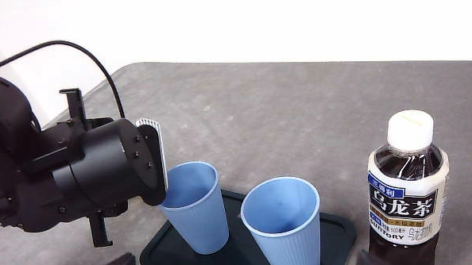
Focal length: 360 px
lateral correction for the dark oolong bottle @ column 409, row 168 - Right.
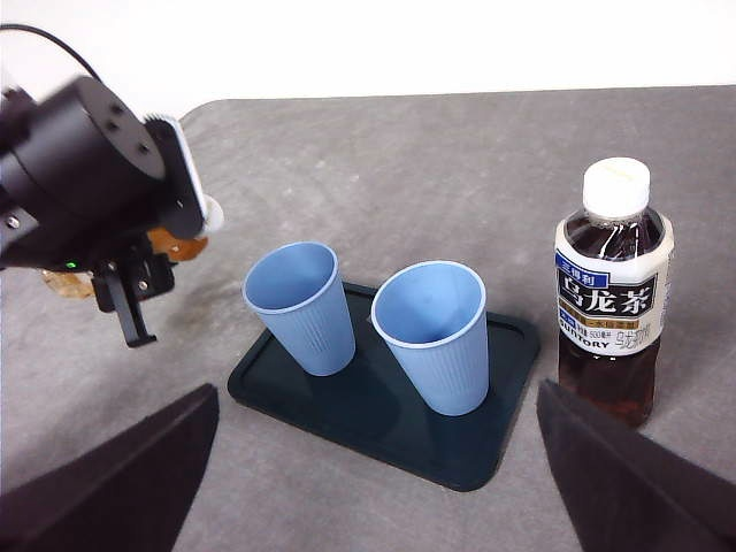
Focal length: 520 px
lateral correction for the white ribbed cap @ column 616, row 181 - Right.
